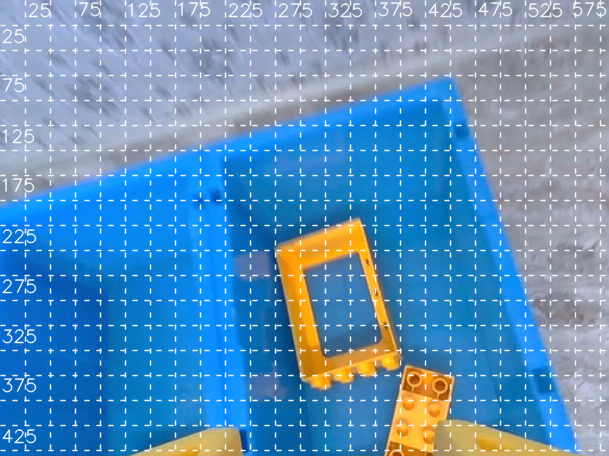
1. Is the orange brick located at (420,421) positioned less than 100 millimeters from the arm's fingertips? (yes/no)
no
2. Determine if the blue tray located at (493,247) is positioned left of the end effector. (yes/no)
no
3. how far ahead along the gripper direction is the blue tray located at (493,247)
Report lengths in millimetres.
It's 151 millimeters.
